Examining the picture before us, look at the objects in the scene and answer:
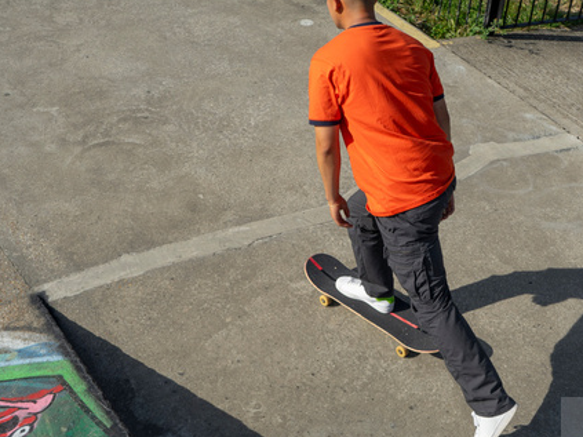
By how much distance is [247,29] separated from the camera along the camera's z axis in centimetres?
738

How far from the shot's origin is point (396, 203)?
10.4 feet

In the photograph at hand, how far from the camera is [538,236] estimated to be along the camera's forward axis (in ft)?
15.1

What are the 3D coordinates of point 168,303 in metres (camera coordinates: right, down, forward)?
(-0.73, 0.52, 4.15)

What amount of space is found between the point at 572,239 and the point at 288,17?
14.3ft

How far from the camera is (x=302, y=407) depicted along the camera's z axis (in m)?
3.52

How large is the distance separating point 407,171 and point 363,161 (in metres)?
0.22

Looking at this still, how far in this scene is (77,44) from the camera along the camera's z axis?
7.03m

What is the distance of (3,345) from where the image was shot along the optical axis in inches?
147

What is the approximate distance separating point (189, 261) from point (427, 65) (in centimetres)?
209

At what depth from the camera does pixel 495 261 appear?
4401mm

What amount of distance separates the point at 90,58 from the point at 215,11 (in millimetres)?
1652

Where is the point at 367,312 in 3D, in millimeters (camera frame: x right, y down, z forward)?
(444, 549, 3942)

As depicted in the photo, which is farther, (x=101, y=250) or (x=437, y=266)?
(x=101, y=250)

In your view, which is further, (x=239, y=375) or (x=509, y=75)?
(x=509, y=75)

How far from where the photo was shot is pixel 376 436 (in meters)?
3.37

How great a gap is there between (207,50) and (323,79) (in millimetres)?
4253

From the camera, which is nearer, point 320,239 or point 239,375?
point 239,375

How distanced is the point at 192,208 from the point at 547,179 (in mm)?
2691

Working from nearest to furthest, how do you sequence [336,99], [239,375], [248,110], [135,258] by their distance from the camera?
1. [336,99]
2. [239,375]
3. [135,258]
4. [248,110]

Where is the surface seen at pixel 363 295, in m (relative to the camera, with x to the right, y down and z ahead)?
(0.42, 0.45, 3.95)

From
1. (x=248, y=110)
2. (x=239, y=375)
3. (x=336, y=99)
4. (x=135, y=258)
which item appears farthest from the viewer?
(x=248, y=110)

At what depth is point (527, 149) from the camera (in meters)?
5.45
